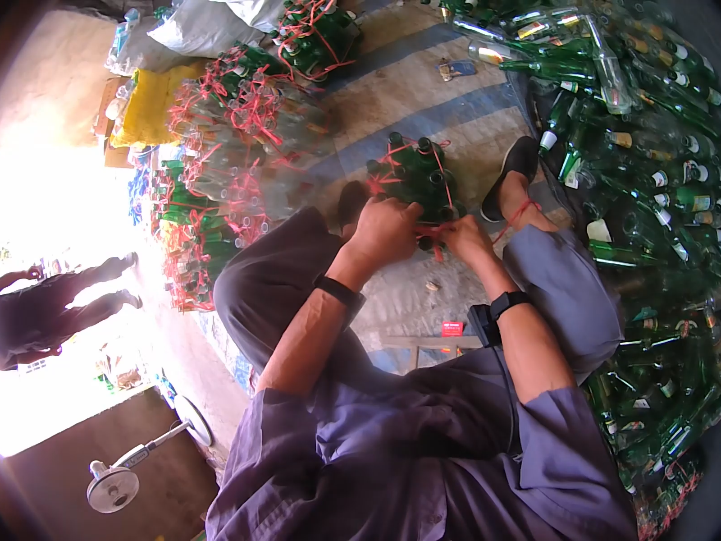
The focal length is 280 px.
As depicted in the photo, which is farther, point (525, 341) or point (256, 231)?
point (256, 231)

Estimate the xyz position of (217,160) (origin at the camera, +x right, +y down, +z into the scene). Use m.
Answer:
(-0.477, -0.359, 0.779)

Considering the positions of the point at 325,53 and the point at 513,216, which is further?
the point at 325,53

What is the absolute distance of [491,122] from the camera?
0.625 m

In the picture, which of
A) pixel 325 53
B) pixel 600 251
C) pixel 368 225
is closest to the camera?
pixel 368 225

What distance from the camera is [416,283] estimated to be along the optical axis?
0.740m

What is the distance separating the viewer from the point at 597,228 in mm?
524

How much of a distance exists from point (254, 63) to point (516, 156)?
842 mm

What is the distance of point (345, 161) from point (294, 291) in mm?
531

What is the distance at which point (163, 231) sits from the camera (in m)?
1.162

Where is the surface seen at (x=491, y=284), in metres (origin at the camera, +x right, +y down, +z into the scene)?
(0.190, 0.021, 0.371)

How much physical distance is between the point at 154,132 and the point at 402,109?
1.069 meters

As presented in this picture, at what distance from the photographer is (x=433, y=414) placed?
0.330 m

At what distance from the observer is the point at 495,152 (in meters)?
0.638

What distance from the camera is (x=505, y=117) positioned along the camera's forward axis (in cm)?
60.5

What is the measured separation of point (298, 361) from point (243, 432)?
11.7 centimetres

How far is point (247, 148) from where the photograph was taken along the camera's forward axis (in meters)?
0.831

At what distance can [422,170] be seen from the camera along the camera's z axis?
1.819 ft

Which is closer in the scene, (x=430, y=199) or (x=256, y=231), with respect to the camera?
(x=430, y=199)

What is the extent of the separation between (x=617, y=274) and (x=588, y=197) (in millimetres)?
232

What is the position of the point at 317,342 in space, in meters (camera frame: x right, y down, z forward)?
(-0.057, 0.092, 0.349)

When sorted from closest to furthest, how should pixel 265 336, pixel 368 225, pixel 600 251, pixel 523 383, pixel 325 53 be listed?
pixel 523 383 → pixel 265 336 → pixel 368 225 → pixel 600 251 → pixel 325 53

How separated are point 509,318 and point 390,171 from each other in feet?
1.145
